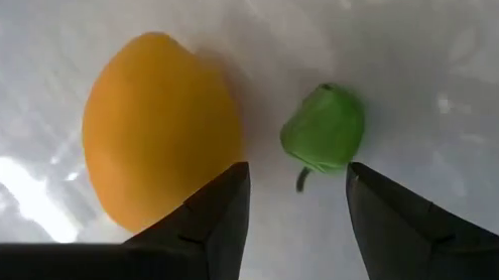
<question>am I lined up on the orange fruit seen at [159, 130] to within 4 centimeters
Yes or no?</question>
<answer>no</answer>
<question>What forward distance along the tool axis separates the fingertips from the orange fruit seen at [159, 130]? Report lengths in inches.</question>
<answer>0.2 inches</answer>
